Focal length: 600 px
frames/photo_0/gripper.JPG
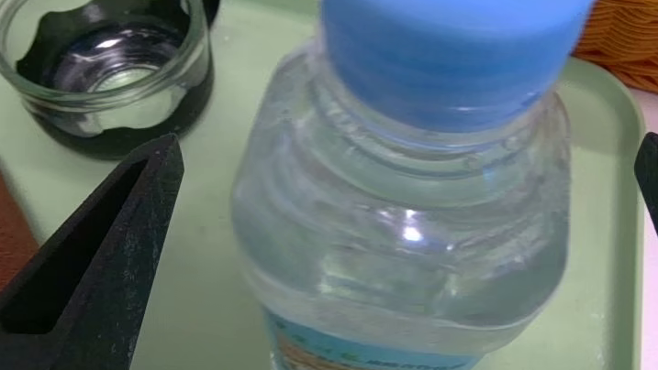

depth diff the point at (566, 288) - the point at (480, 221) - 5.4 inches.
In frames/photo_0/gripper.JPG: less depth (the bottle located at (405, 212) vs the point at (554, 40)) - The point at (554, 40).
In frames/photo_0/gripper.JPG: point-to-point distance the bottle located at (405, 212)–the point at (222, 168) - 6.8 inches.
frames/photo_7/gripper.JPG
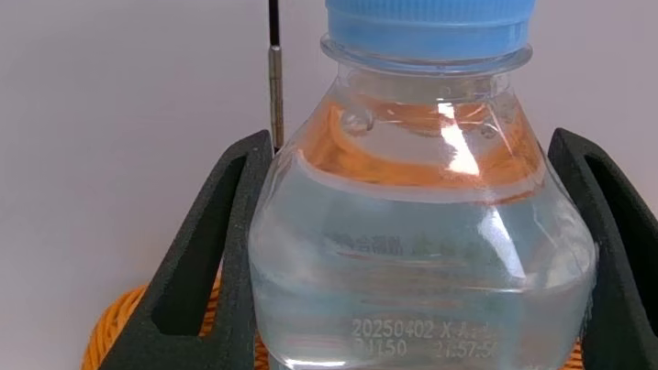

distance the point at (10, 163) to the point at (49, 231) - 1.6 inches.
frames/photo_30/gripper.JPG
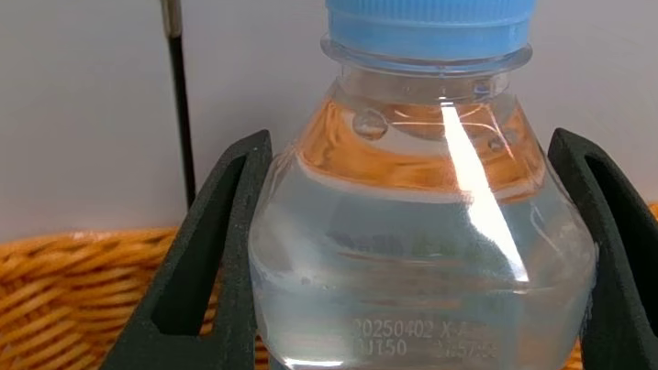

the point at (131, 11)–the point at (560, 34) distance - 5.1 inches.
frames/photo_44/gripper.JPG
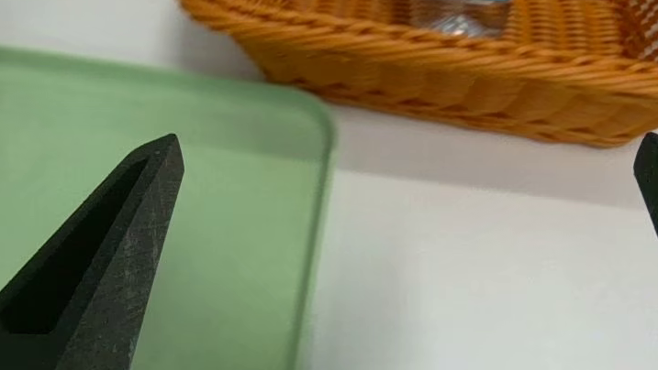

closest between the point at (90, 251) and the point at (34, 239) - The point at (90, 251).
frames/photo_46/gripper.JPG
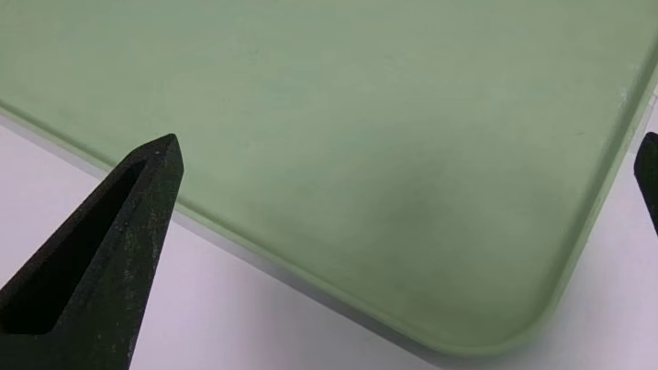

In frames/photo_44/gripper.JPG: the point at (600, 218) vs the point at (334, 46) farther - The point at (600, 218).
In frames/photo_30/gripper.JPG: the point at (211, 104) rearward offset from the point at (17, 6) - 1.1 inches.
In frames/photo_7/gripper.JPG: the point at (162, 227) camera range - 11.4 inches.
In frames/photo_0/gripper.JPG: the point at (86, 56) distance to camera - 10.0 inches.
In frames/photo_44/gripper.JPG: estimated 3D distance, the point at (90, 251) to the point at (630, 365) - 10.4 inches.
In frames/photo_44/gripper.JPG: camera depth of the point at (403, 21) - 15.1 inches.
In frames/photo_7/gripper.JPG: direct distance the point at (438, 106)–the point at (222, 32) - 6.1 inches.
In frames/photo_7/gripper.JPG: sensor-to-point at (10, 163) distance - 10.2 inches.
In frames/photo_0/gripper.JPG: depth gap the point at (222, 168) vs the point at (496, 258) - 6.2 inches.
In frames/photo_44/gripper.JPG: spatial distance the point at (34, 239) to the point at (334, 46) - 6.8 inches.
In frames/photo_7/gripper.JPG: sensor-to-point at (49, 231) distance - 11.1 inches.
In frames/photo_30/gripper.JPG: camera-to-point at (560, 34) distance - 7.4 inches.
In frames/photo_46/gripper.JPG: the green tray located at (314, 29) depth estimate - 11.7 inches.
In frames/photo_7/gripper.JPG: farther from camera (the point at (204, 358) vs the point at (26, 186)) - The point at (26, 186).
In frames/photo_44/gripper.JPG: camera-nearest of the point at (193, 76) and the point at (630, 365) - The point at (630, 365).
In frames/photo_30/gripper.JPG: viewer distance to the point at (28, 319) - 8.0 inches.
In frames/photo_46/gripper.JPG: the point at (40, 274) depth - 3.3 inches.
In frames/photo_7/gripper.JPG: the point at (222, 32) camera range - 9.1 inches.
